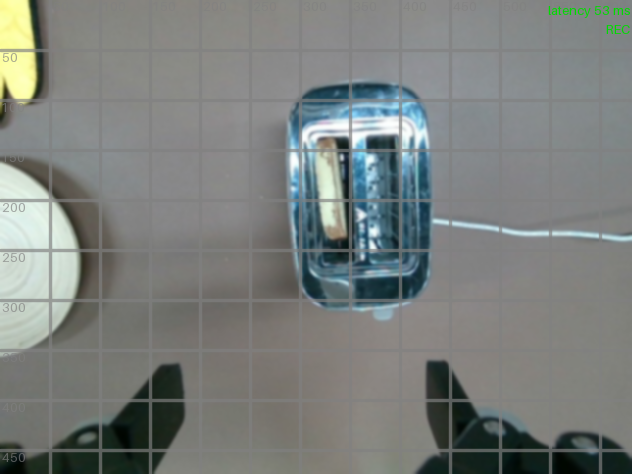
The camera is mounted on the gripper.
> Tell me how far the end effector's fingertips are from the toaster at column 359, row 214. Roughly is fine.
293 millimeters from the fingertips.
